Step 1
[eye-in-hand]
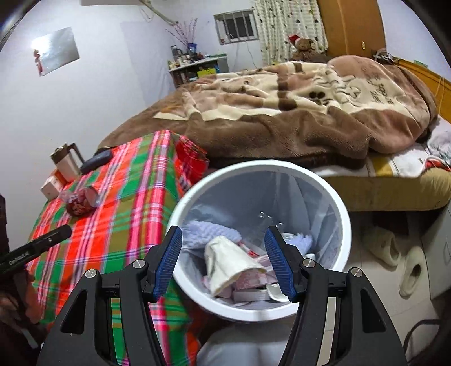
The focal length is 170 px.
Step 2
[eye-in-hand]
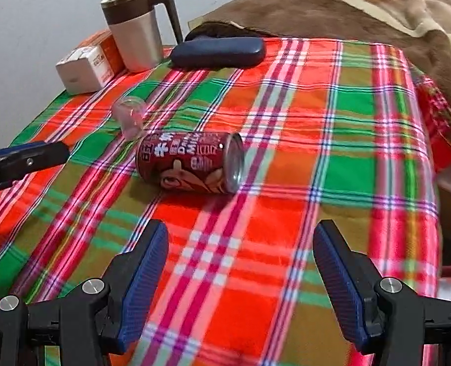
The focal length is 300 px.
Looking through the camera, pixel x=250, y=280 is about 205 millimeters away.
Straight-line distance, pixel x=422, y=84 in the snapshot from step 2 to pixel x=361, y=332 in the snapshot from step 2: 415 millimeters.
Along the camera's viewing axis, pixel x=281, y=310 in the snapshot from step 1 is 124 millimeters out.
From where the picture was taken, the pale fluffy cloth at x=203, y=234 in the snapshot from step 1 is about 241 millimeters away.
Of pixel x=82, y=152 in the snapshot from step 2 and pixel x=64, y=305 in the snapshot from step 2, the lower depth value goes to pixel x=64, y=305 in the snapshot from step 2.
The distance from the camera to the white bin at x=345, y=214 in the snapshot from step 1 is 176 millimeters.
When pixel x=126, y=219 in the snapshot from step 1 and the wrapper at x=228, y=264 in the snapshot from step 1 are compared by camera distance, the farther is pixel x=126, y=219 in the snapshot from step 1.
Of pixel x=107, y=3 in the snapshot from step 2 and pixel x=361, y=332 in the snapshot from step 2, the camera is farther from pixel x=107, y=3 in the snapshot from step 2.
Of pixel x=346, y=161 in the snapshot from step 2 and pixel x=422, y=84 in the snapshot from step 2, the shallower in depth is pixel x=346, y=161 in the snapshot from step 2.
